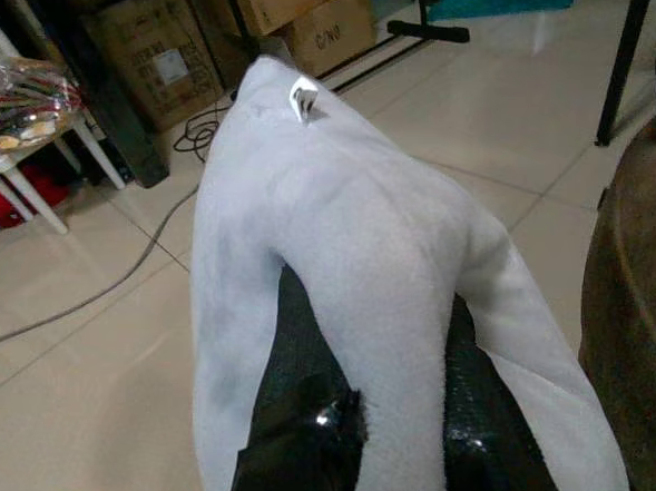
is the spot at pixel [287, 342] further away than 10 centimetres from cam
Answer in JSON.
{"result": false}

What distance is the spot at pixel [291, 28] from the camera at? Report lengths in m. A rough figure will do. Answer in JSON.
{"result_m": 1.34}

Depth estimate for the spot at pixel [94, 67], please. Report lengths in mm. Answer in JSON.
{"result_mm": 1060}

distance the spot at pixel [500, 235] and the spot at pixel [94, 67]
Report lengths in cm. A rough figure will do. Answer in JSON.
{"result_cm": 120}

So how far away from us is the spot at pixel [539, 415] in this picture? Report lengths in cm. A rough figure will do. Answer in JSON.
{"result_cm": 10}

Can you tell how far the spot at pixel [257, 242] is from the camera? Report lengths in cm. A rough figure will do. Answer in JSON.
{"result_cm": 10}

